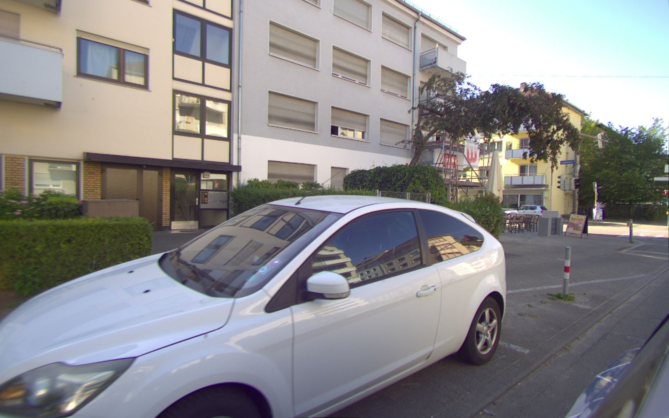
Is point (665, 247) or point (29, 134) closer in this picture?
point (29, 134)

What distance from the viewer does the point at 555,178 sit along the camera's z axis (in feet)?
118

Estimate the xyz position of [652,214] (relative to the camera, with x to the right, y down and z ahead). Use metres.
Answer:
(31.73, 0.84, 34.02)

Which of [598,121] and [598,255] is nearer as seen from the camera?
[598,255]

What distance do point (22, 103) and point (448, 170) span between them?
21.0 metres

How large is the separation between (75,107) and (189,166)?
354cm

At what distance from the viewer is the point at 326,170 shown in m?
16.4

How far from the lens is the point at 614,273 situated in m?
7.50

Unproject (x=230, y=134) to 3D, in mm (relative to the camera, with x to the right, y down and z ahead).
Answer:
(-3928, -2665, 13620)

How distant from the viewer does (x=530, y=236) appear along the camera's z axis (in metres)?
14.6

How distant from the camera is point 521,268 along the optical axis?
761cm

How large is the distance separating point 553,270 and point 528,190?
34.3 metres

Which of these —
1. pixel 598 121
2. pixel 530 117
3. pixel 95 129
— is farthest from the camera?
pixel 598 121

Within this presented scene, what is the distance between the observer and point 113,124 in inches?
435

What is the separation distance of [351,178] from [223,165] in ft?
15.4

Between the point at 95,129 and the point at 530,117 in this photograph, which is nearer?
the point at 95,129

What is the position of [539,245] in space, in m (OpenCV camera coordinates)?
(7.01, 1.31, 11.59)

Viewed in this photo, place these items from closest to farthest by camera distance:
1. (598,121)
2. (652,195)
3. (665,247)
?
(665,247) → (652,195) → (598,121)

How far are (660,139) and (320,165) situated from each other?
3598cm

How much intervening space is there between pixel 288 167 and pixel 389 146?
6721mm

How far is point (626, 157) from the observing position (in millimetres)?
34351

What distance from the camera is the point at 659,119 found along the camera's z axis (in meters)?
34.4

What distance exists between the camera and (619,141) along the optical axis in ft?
118
